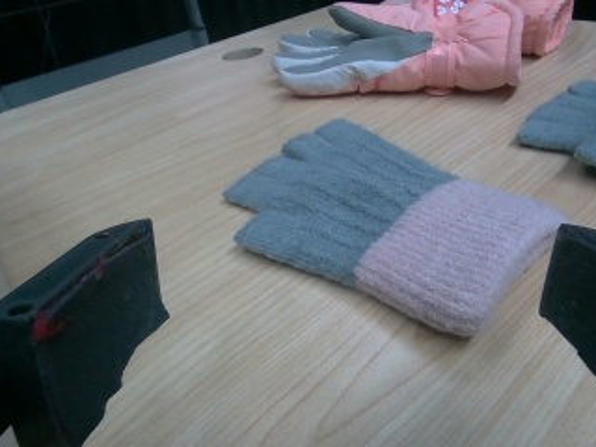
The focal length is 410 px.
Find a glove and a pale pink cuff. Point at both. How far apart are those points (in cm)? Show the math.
Glove: at (423, 237), depth ≈ 16.6 cm
Pale pink cuff: at (442, 265), depth ≈ 15.2 cm
Gap in the image plane ≈ 1.1 cm
Depth gap = 16.6 − 15.2 = 1.4 cm
Straight-line distance = √(gap in the image plane² + depth gap²) = √(1.1² + 1.4²) = 1.8 cm
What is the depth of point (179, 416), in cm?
13.6
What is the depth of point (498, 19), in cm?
28.7
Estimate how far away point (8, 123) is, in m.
0.389
